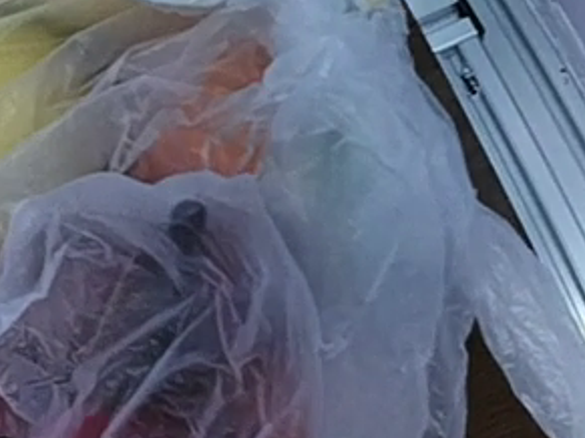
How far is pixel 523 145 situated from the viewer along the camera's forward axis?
255 millimetres

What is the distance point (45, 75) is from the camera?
0.520ft

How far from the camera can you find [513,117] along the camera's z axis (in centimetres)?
25.9

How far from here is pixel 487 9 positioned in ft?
0.903
